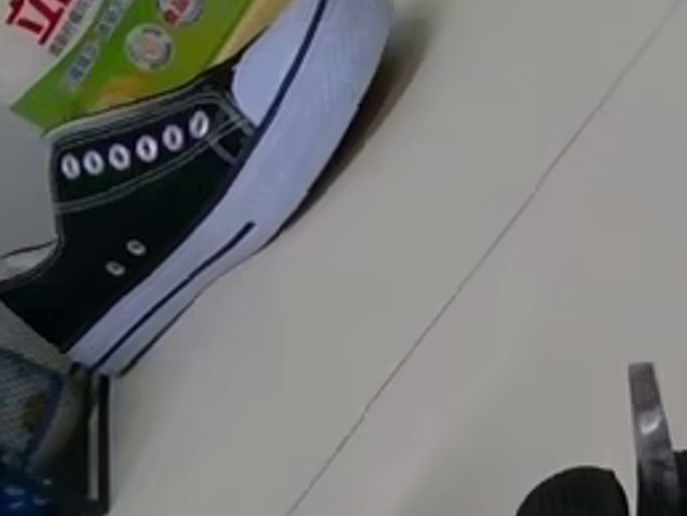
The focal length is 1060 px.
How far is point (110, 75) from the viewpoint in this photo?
0.573 m

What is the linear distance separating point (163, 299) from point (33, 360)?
0.388 ft

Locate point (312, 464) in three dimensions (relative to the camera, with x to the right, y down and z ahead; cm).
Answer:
(-0.9, 6.5, 33.1)

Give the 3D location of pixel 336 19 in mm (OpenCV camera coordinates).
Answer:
(-1, -94, 446)

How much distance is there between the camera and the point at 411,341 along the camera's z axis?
1.047ft

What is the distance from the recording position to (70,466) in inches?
21.34

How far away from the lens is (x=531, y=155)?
319 mm

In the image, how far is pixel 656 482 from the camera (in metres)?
0.081

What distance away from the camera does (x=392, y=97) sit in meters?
0.458

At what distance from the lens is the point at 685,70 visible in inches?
10.71

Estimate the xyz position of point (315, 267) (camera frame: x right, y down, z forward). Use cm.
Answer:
(-1.0, 0.5, 42.9)

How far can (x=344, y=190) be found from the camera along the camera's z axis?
44.5 cm

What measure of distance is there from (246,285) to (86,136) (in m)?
0.106

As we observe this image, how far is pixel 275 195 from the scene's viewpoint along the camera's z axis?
46.6 centimetres
